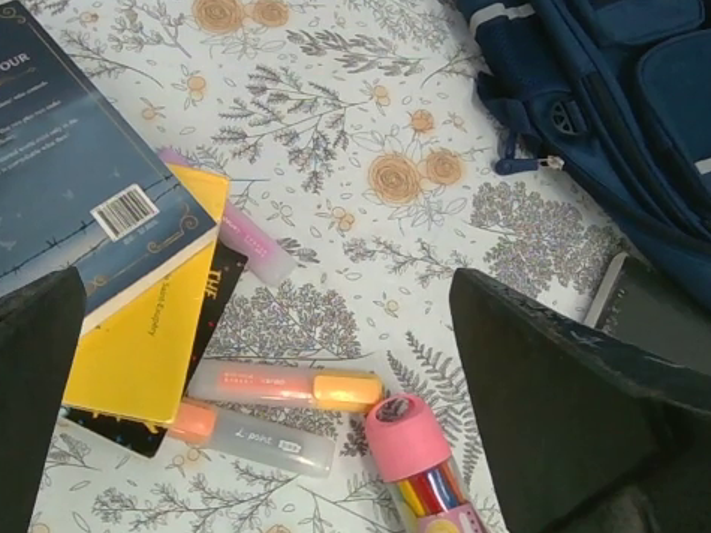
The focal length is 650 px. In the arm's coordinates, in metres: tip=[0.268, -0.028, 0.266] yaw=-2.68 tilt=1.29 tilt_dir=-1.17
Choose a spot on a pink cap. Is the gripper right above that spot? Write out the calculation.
Pink cap: at (407, 442)
Going straight down, the gripper lands at: (185, 398)
Gap right in the picture ~ 0.123 m
Gap up in the picture ~ -0.023 m
Picture right, in the arm's axes = (cos(yaw), sin(yaw)) = (cos(-2.68), sin(-2.68)) = (-0.895, -0.445)
Picture up, in the arm's axes = (-sin(yaw), cos(yaw)) = (0.445, -0.895)
Move = gap right * picture right + gap up * picture up = 0.123 * (-0.895, -0.445) + (-0.023) * (0.445, -0.895) = (-0.120, -0.034) m
Target = tip + move = (0.268, -0.028) + (-0.120, -0.034) = (0.148, -0.062) m
Distance to move = sqrt((-0.120)**2 + (-0.034)**2) = 0.125 m
Lined up (within 0.02 m)? 0.125 >= 0.02, so no
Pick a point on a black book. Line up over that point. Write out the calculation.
Black book: at (645, 313)
Going straight down, the gripper lands at: (185, 398)
Gap right in the picture ~ 0.311 m
Gap up in the picture ~ 0.061 m
Picture right, in the arm's axes = (cos(yaw), sin(yaw)) = (cos(-2.68), sin(-2.68)) = (-0.895, -0.445)
Picture up, in the arm's axes = (-sin(yaw), cos(yaw)) = (0.445, -0.895)
Move = gap right * picture right + gap up * picture up = 0.311 * (-0.895, -0.445) + 0.061 * (0.445, -0.895) = (-0.251, -0.193) m
Target = tip + move = (0.268, -0.028) + (-0.251, -0.193) = (0.017, -0.221) m
Distance to move = sqrt((-0.251)**2 + (-0.193)**2) = 0.317 m
Lined up already (within 0.02 m)? 0.317 >= 0.02, so no
